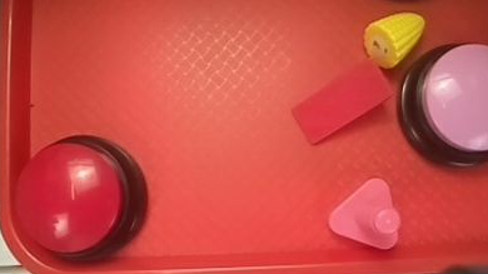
Which is horizontally closer to the left edge of the image, the large red button seen at 76,197 or the small flat red block seen at 342,104? Answer: the large red button
Suppose a haze effect is added that grows stronger toward the bottom of the picture; which of the large red button seen at 76,197 or the pink-topped button seen at 471,101 looks hazier? Answer: the large red button
Pushing the yellow toy corn from its left side in the image, would it travel toward the middle or the edge of the photo? Answer: the edge
Which image half, left or right, should the arm drop a lid in so it shares a side with the small flat red block seen at 342,104? Answer: right
From this camera angle, which side of the pink-topped button seen at 471,101 should you search to find the large red button seen at 76,197: right or left? Answer: left
If I tell you to grab whichever is farther right in the image, which do you take, the pink-topped button seen at 471,101 or the yellow toy corn? Answer: the pink-topped button
